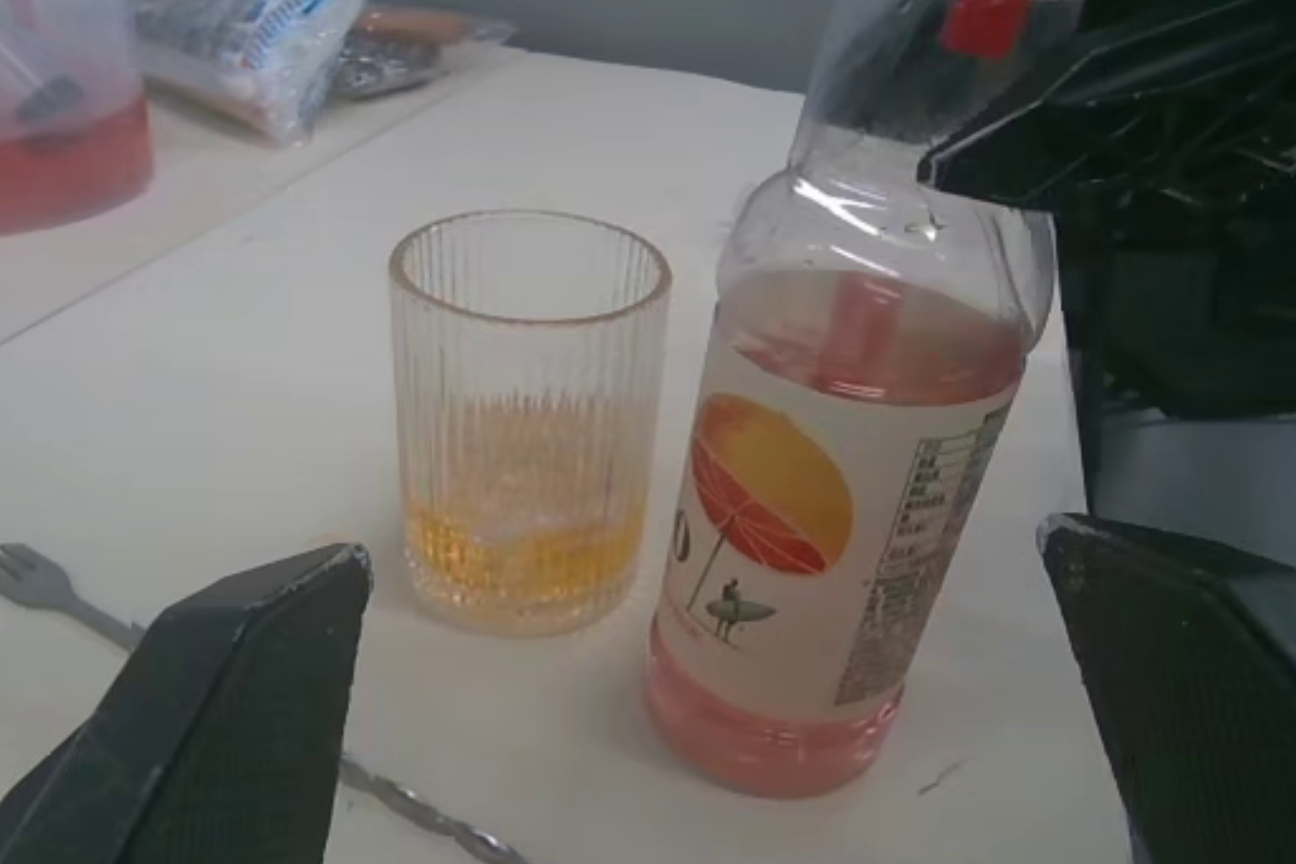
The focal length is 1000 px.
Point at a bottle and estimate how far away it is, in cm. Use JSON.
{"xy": [882, 301], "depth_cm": 17.3}
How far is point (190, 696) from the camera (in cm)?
6.6
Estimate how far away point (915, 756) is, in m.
0.243
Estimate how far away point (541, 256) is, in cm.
27.2
